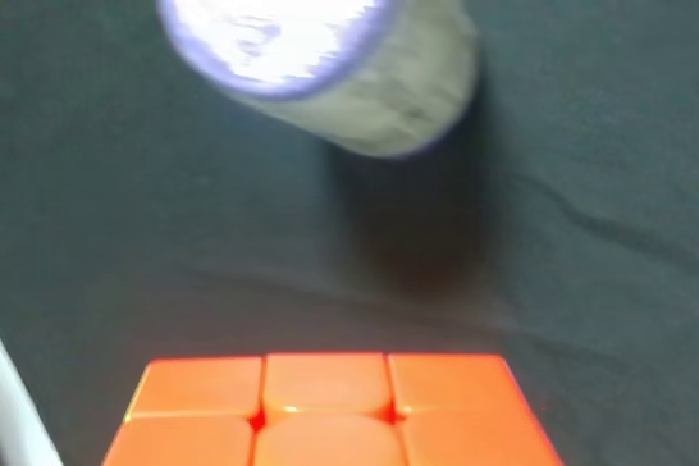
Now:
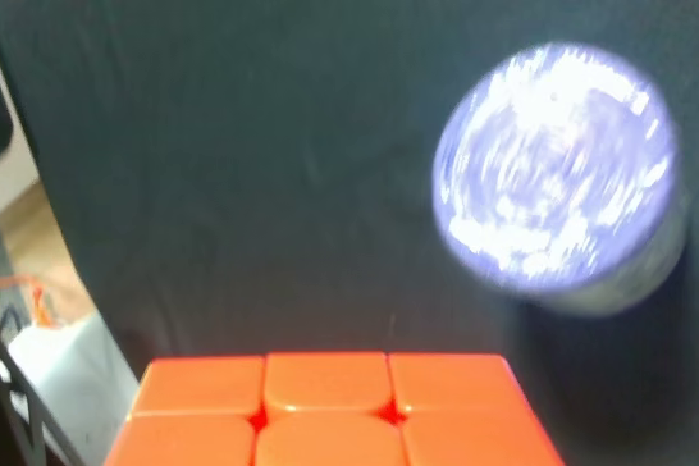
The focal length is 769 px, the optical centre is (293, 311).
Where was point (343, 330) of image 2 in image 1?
[155, 195]
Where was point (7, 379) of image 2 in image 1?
out of view
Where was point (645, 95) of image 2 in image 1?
out of view
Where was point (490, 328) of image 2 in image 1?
[298, 180]
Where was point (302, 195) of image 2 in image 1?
[101, 49]
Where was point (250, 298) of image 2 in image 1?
[56, 168]
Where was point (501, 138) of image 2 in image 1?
out of view
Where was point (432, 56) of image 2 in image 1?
out of view
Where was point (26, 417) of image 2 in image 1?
out of view
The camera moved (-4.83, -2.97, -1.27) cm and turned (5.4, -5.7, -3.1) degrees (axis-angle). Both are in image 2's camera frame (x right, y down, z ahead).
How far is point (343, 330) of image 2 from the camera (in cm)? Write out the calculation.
Match in image 1: (155, 195)
Lens distortion: small
Corrected for the turn = (155, 195) rotated by (-5.4, 5.7, 3.1) degrees = (238, 264)
Shift in x = 238 - 343 = -105 px
Pixels from centre = 238 - 293 = -55 px
Depth = (focal length × move right - pixels from centre × move ahead) / shift = (769 × (-4.83) - (-55) × (-1.27)) / (-105) = (-3714.27 - 69.85) / (-105) = -3784.12 / (-105) = 36.0 cm
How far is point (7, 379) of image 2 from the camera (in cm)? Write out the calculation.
Match in image 1: out of view, so can't triangulate
Depth ≈ 50.1 cm
